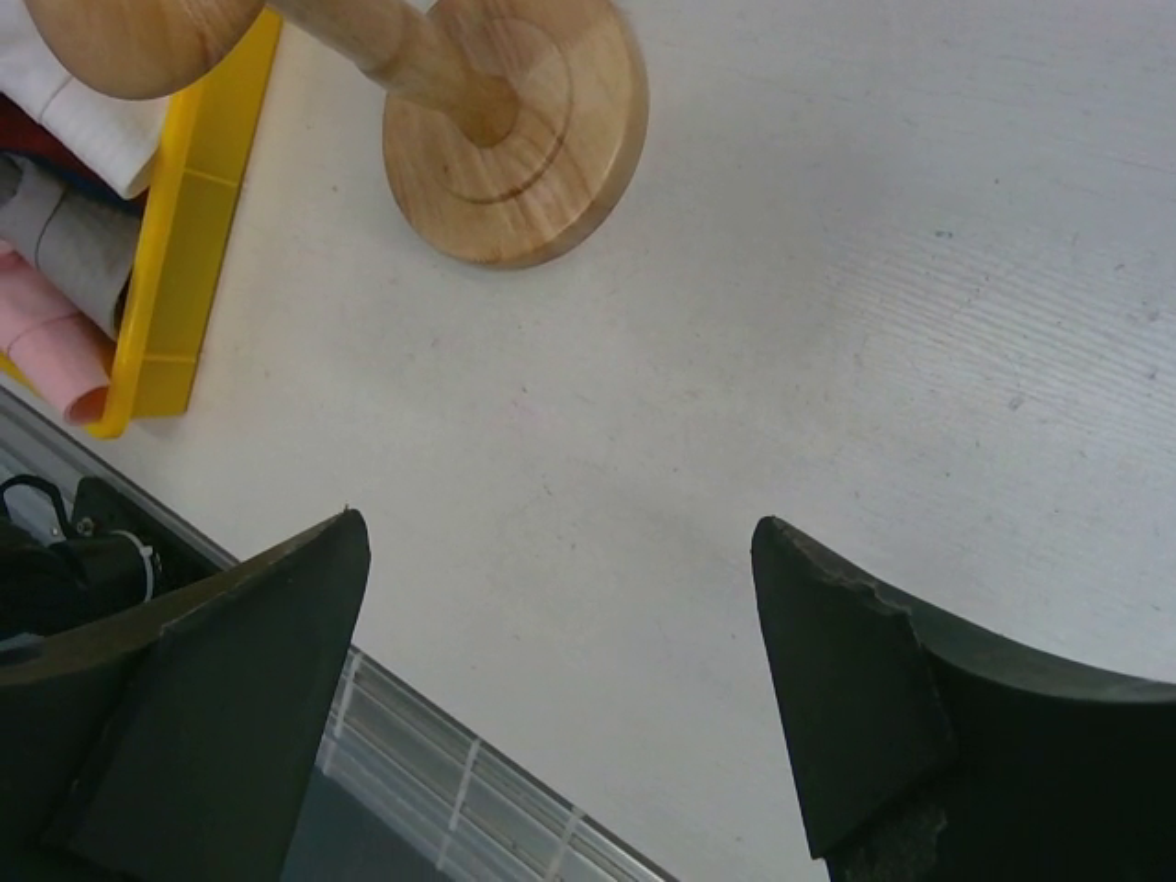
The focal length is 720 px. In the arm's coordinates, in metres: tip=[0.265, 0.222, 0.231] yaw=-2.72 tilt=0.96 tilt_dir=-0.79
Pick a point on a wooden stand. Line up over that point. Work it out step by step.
Wooden stand: at (517, 111)
Going straight down, the gripper lands at: (778, 484)
Gap right in the image: about -0.122 m
Gap up in the image: about 0.184 m
Image right, in the arm's axes = (cos(yaw), sin(yaw)) = (cos(-2.72), sin(-2.72)) = (-0.912, -0.409)
Image up, in the arm's axes = (-sin(yaw), cos(yaw)) = (0.409, -0.912)
Move = gap right * image right + gap up * image up = -0.122 * (-0.912, -0.409) + 0.184 * (0.409, -0.912) = (0.187, -0.118) m
New position = tip + move = (0.265, 0.222) + (0.187, -0.118) = (0.452, 0.104) m
Length of the move = sqrt(0.187^2 + (-0.118)^2) = 0.221 m
Lined up before moving (within 0.02 m)? 0.221 >= 0.02, so no
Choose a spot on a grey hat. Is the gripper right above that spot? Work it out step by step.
Grey hat: at (79, 239)
Going straight down, the gripper lands at: (778, 484)
Gap right in the image: about -0.395 m
Gap up in the image: about 0.138 m
Image right, in the arm's axes = (cos(yaw), sin(yaw)) = (cos(-2.72), sin(-2.72)) = (-0.912, -0.409)
Image up, in the arm's axes = (-sin(yaw), cos(yaw)) = (0.409, -0.912)
Move = gap right * image right + gap up * image up = -0.395 * (-0.912, -0.409) + 0.138 * (0.409, -0.912) = (0.417, 0.036) m
New position = tip + move = (0.265, 0.222) + (0.417, 0.036) = (0.682, 0.258) m
Length of the move = sqrt(0.417^2 + 0.036^2) = 0.419 m
Lined up (within 0.02 m)? 0.419 >= 0.02, so no
